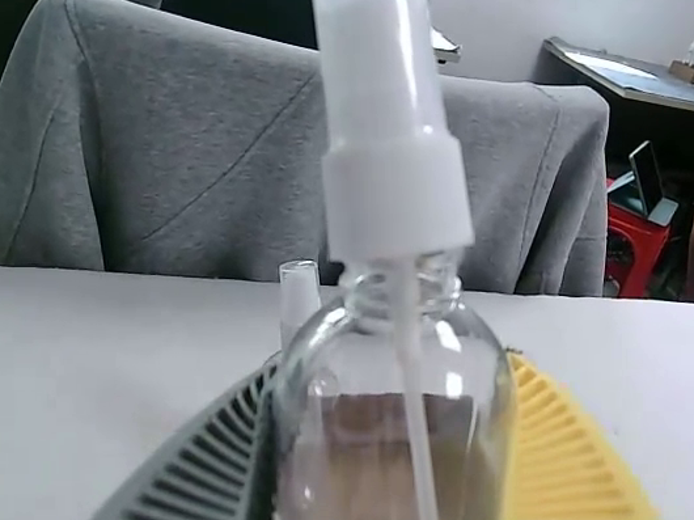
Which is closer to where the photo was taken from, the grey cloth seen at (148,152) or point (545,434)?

point (545,434)

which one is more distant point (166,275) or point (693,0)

point (693,0)

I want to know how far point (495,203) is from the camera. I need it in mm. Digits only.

486

